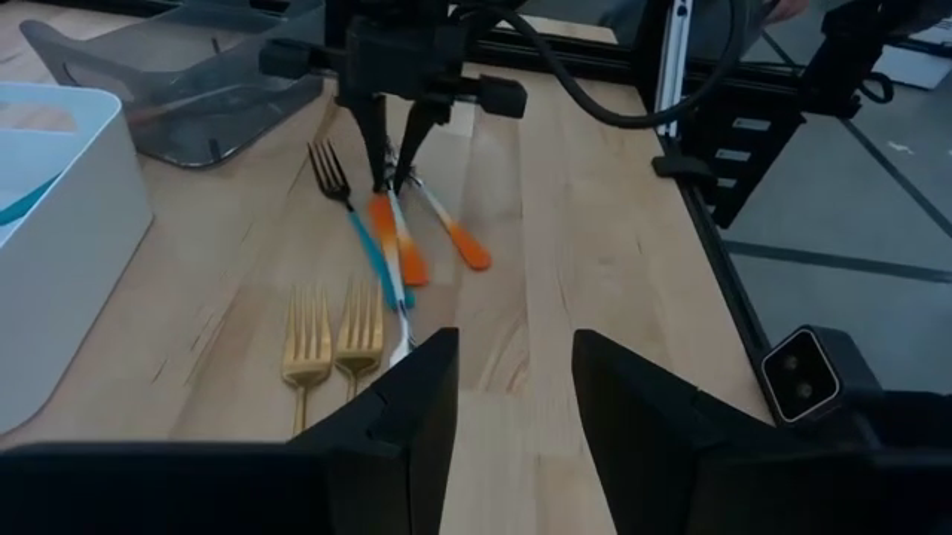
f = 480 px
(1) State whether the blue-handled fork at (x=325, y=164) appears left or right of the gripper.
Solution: Left, as far as I can tell.
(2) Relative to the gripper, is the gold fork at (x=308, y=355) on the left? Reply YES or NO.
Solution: YES
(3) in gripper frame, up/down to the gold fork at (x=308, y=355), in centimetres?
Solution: Approximately 8.5 centimeters down.
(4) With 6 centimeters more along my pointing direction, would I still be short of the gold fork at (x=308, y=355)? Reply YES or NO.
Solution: YES
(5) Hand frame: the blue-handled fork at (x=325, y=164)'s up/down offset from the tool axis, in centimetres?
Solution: Offset is 0.3 centimeters up.
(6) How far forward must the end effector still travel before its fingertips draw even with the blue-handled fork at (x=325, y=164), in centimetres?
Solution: Around 31.0 centimeters to go.
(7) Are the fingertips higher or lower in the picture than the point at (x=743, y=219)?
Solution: In the picture, the fingertips appear lower than the point at (x=743, y=219).
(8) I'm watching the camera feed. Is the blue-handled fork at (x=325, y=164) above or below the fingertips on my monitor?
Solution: In the photo, the blue-handled fork at (x=325, y=164) is above the fingertips.
